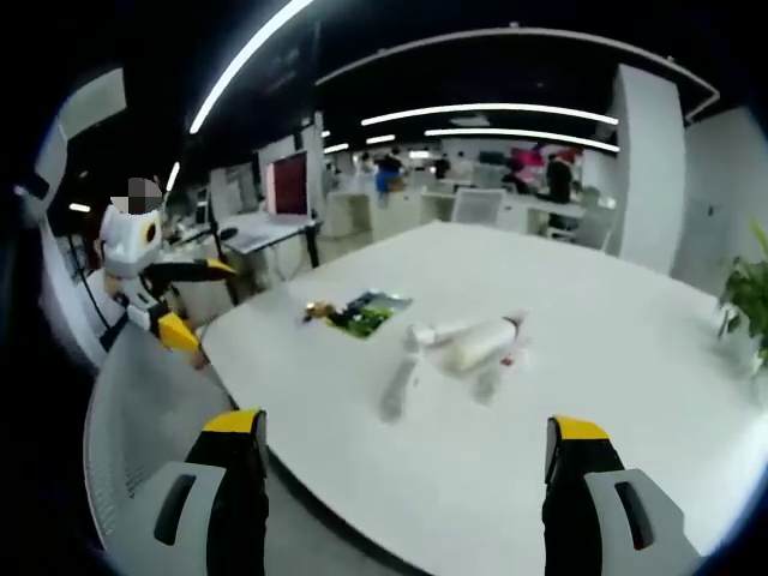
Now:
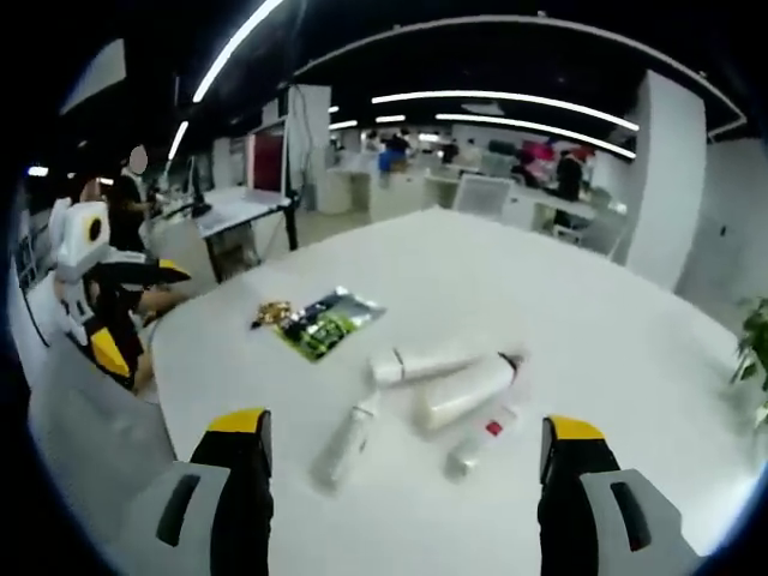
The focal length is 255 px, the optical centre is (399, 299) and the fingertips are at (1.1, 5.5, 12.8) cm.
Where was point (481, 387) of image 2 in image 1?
[494, 337]
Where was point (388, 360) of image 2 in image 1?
[424, 328]
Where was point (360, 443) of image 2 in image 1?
[414, 381]
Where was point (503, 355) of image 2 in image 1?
[507, 318]
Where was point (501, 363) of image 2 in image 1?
[506, 323]
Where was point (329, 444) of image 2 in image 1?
[388, 387]
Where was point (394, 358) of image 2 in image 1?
[428, 327]
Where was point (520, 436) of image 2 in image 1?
[528, 372]
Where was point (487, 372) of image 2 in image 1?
[497, 328]
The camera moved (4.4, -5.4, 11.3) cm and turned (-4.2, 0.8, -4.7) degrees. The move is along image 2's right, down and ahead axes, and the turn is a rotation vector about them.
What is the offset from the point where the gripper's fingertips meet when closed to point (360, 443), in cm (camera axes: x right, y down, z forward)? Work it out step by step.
Match in image 1: (414, 381)
Lens distortion: too large to triangulate
Estimated depth ≈ 21.3 cm
Right of the camera ≈ -3.7 cm
Down from the camera ≈ 13.7 cm
From the fingertips = (right, down, depth) - fingertips = (-3.7, 13.7, 21.3) - (1.1, 5.5, 12.8) = (-4.8, 8.2, 8.5) cm
Between the fingers? no
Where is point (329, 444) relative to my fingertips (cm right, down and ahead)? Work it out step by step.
Match in image 1: (388, 387)
Lens distortion: too large to triangulate
Estimated depth ≈ 22.4 cm
Right of the camera ≈ -7.2 cm
Down from the camera ≈ 14.8 cm
From the fingertips = (right, down, depth) - fingertips = (-7.2, 14.8, 22.4) - (1.1, 5.5, 12.8) = (-8.3, 9.3, 9.6) cm
Between the fingers? no
